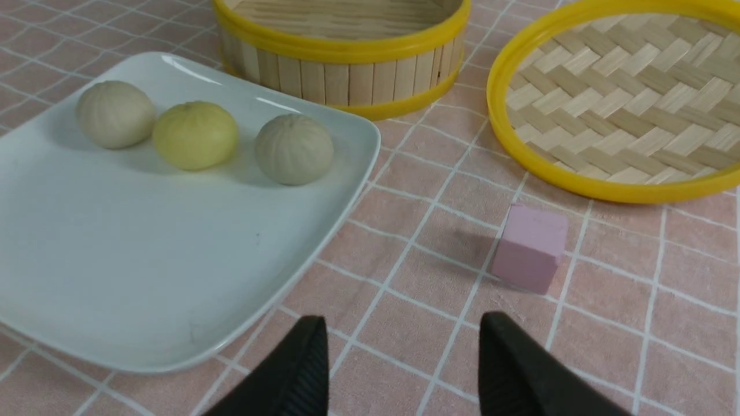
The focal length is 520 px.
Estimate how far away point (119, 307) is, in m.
0.290
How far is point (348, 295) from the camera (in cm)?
30.7
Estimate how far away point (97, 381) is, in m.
0.264
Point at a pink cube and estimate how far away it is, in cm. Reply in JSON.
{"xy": [530, 249], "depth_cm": 29.5}
